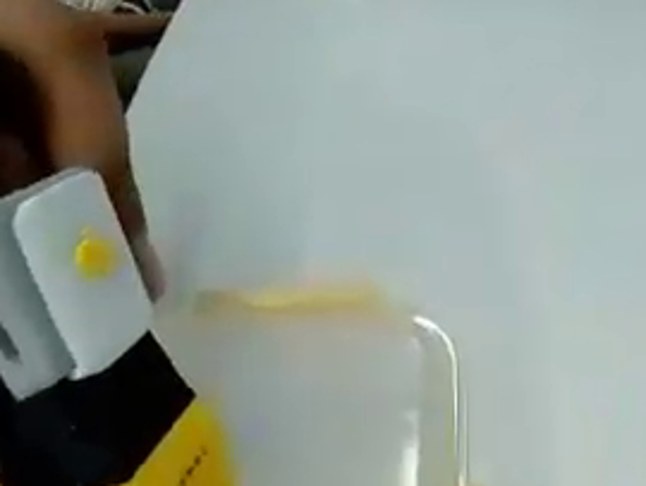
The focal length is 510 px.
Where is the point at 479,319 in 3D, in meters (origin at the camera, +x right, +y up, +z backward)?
(0.070, -0.033, -0.216)

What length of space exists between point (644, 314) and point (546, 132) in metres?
0.13

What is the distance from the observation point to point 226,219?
0.933 feet

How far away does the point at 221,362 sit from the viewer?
23.0 cm

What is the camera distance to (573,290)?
8.45 inches

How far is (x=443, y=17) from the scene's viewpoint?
373 millimetres

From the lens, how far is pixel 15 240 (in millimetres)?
68

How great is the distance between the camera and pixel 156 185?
0.32m

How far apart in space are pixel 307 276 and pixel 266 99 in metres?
0.16

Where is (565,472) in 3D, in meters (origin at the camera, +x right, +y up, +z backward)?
(0.098, -0.087, -0.168)

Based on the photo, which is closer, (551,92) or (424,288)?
(424,288)

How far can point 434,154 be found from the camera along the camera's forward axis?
0.921ft

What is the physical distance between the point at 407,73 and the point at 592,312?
20.4 centimetres

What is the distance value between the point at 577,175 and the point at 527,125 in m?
0.05

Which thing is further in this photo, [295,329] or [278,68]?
[278,68]

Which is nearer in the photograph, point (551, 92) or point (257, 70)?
point (551, 92)

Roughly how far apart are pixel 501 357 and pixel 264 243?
13.4 centimetres

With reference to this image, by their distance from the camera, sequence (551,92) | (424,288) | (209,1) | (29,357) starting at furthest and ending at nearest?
(209,1), (551,92), (424,288), (29,357)

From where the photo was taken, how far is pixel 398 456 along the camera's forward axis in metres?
0.19

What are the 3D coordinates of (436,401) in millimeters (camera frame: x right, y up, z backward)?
(48, -65, -198)

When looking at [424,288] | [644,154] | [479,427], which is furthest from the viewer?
[644,154]

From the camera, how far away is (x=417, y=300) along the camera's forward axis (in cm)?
22.8

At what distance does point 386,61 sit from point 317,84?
0.174 ft
